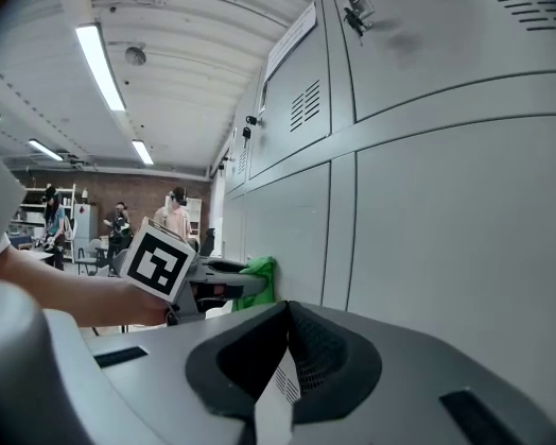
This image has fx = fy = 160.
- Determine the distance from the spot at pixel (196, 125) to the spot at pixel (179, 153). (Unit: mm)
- 1401 mm
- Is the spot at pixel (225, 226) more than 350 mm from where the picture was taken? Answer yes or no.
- yes
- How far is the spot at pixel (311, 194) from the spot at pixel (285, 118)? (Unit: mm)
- 168 mm
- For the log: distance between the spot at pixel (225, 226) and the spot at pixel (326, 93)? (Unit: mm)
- 540 mm
